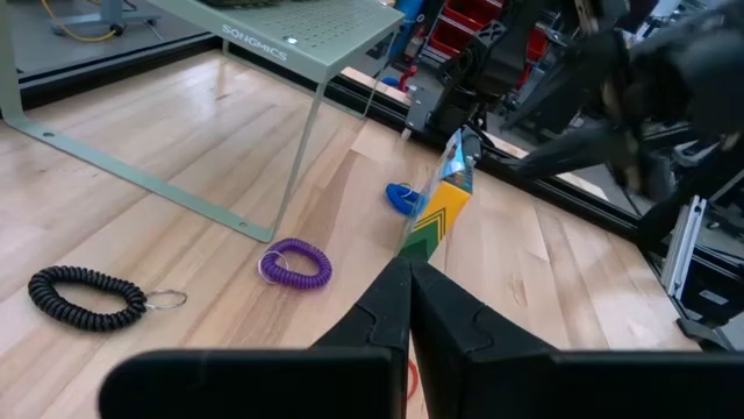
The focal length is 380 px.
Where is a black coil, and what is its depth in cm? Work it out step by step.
Position in the image: (94, 321)
Endpoints: (77, 328), (95, 271)
Apparent size = sqrt((95 - 77)^2 + (328 - 271)^2) = 60 px
True size ≈ 3.4 cm
Distance from the camera = focal length * true size / apparent size = 380 * 3.4 / 60 = 21.5 cm
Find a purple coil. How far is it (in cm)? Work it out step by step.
Position in the image: (291, 278)
Endpoints: (263, 255), (331, 272)
Apparent size = sqrt((331 - 263)^2 + (272 - 255)^2) = 70 px
True size ≈ 5.4 cm
Distance from the camera = focal length * true size / apparent size = 380 * 5.4 / 70 = 29.3 cm
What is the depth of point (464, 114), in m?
0.546
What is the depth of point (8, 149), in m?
0.277
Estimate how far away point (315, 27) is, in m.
0.268
